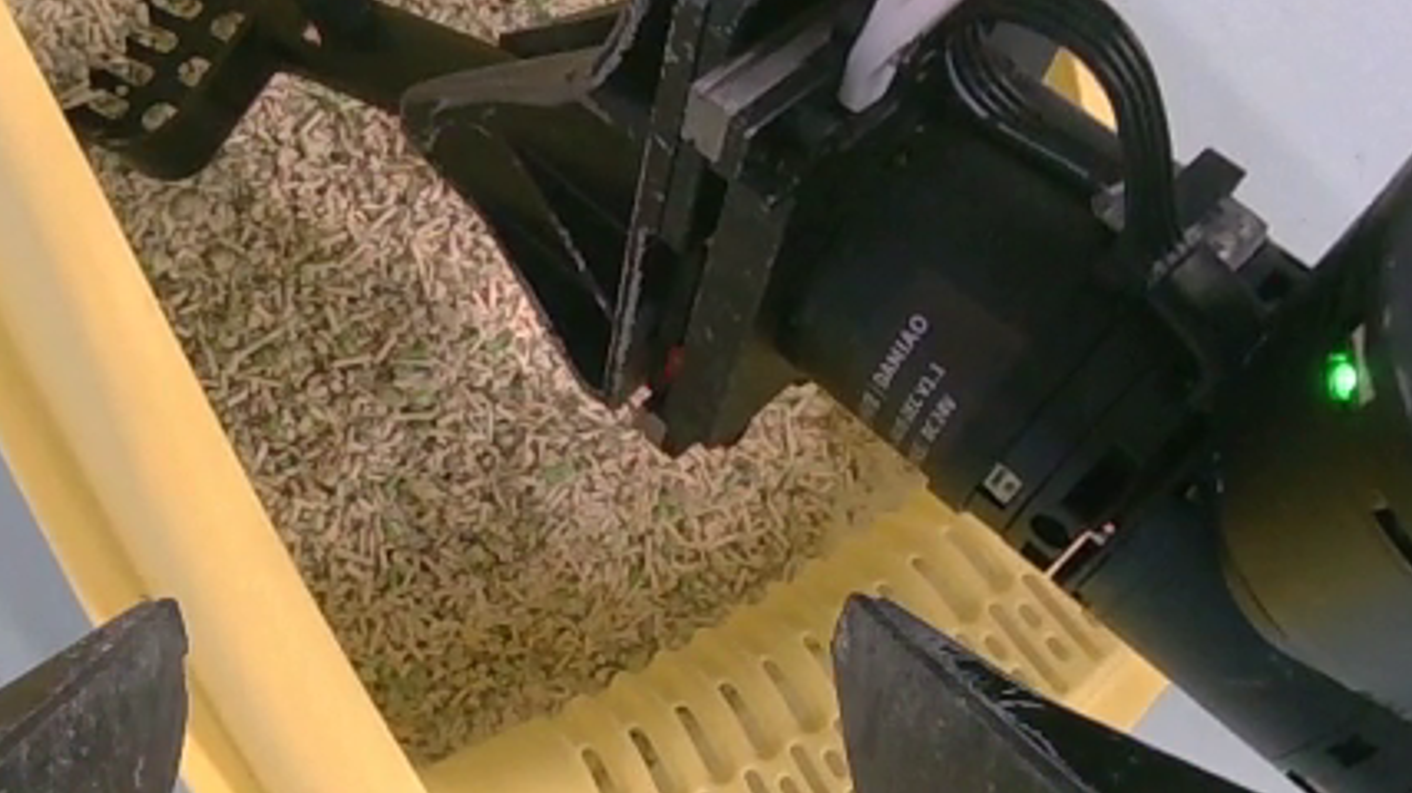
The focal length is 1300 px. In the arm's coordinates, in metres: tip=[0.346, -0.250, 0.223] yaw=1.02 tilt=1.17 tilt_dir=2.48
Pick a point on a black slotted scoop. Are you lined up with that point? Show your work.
Black slotted scoop: pixel (266, 4)
Where the gripper would land, going straight down: (384, 711)
Offset right in the picture ≈ -0.030 m
Offset up in the picture ≈ 0.159 m
Picture right, in the arm's axes = (cos(yaw), sin(yaw)) = (cos(1.02), sin(1.02)) = (0.523, 0.852)
Picture up, in the arm's axes = (-sin(yaw), cos(yaw)) = (-0.852, 0.523)
Move = offset right · picture right + offset up · picture up = -0.030 · (0.523, 0.852) + 0.159 · (-0.852, 0.523) = (-0.151, 0.058) m
Goal = tip + move = (0.346, -0.250) + (-0.151, 0.058) = (0.195, -0.192) m
Distance to move = √((-0.151)² + 0.058²) = 0.162 m
Lined up (within 0.02 m)? 0.162 ≥ 0.02, so no
